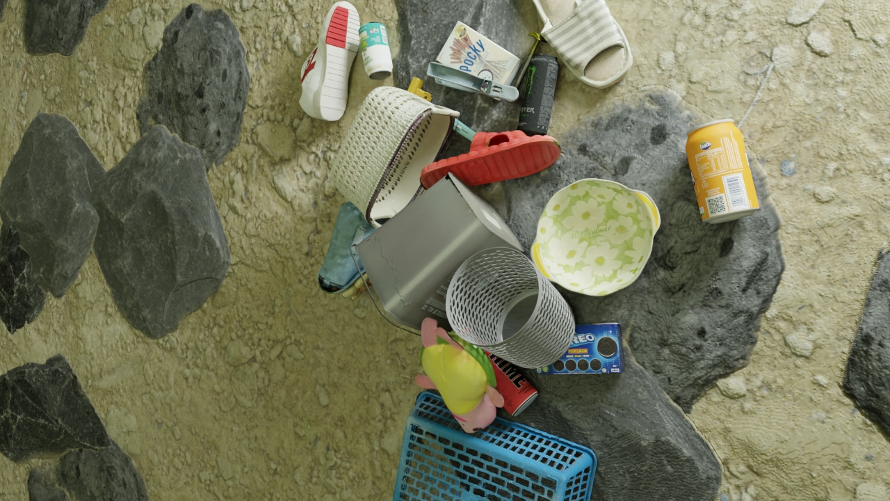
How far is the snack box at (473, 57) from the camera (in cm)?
116.5
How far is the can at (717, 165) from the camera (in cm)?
94.6
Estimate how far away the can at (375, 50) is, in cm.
125.8
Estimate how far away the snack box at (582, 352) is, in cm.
108.1
